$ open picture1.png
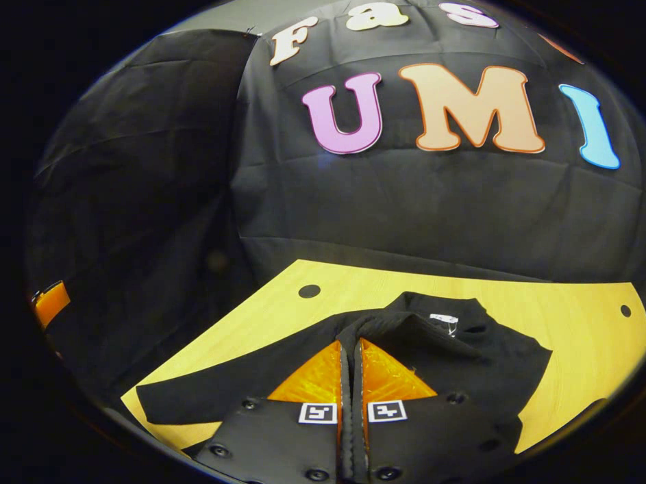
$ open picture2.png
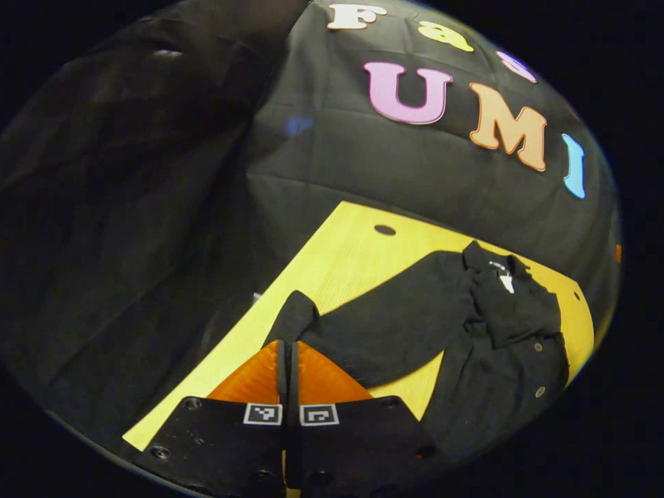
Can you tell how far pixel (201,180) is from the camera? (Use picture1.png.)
Somewhere near 0.826 m.
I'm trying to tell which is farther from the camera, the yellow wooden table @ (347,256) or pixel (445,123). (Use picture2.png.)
Pixel (445,123) is deeper.
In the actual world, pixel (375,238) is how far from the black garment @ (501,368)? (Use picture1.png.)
I get 0.596 m.
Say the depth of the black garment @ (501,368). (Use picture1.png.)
It's about 0.196 m away.
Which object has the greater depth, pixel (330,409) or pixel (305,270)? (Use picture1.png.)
Pixel (305,270).
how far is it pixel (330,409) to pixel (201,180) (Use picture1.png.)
About 0.998 m, straight-line.
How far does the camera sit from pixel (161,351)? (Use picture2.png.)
Maybe 0.373 m.
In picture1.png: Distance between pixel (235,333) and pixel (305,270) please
Somewhere around 0.308 m.
